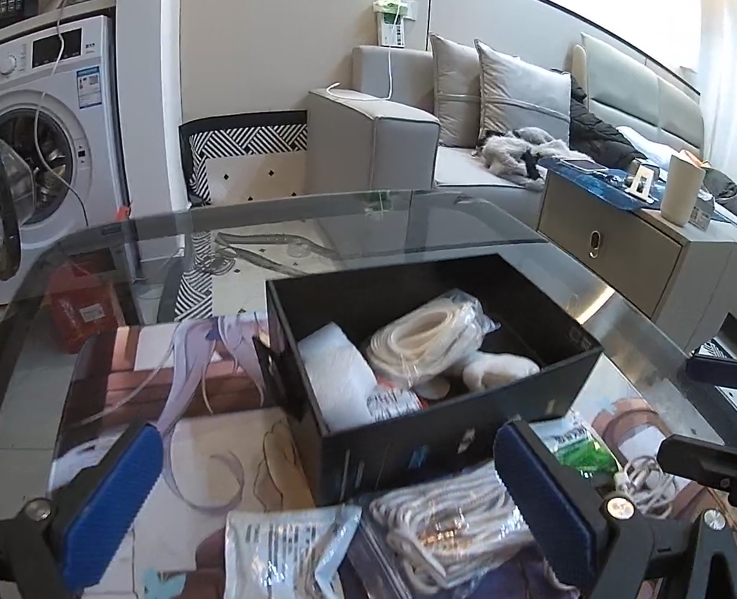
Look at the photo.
The direct distance between the beige cabinet at pixel (642, 248) and the grey-white foil pouch at pixel (280, 577) works out to 832 millimetres.
The camera's distance to the grey sofa at pixel (397, 138) is greater than its distance to the beige cabinet at pixel (642, 248) by 251 millimetres.
The white cloth at pixel (333, 371) appears at a camera distance of 208 millimetres.
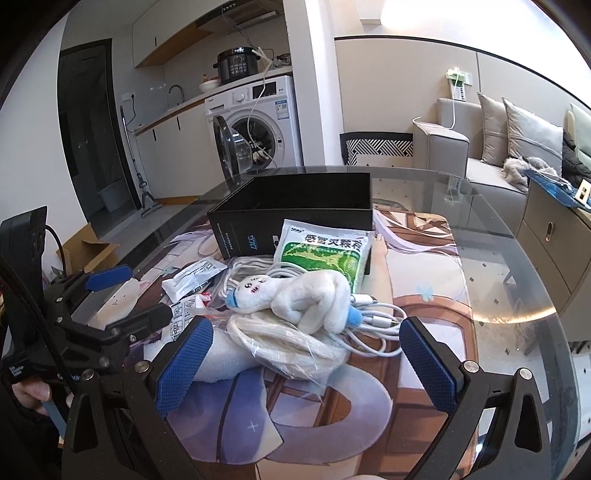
The direct distance between the spot at pixel (312, 390) and the white plush roll at pixel (221, 355) works out to 69 millimetres.
The camera's distance to the white packet at pixel (191, 277) is greater than its distance to the white plush toy at pixel (296, 295) by 98 millimetres.
The white plush roll at pixel (221, 355) appears at a camera distance of 138 millimetres.
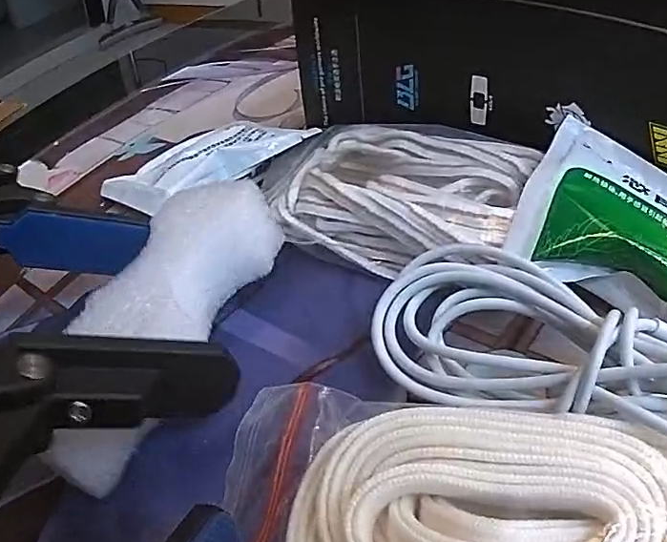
The direct distance between the spot at pixel (594, 483) and the green-printed pouch at pixel (643, 245) works out to 75 millimetres.
The camera's distance to the spot at pixel (584, 6) is greater than its distance to the spot at pixel (304, 210) by 60 millimetres.
The green-printed pouch at pixel (643, 245) appears at a camera distance of 140 millimetres.
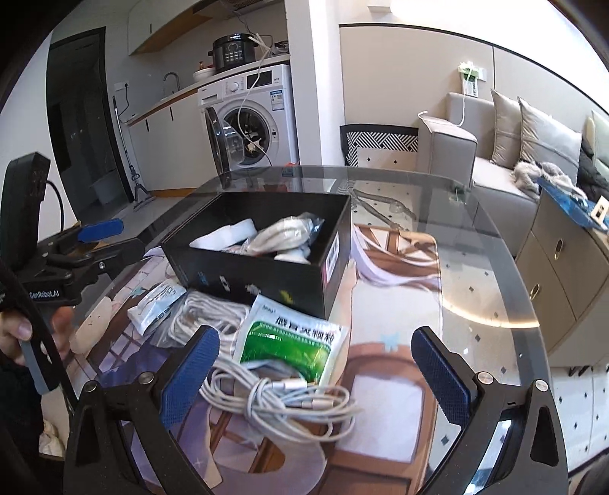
The direct distance between the illustrated mat at pixel (392, 305) and the black box at pixel (266, 278) works out to 124 millimetres.
The green-and-white sachet at pixel (292, 343) appears at a camera distance of 172 millimetres.
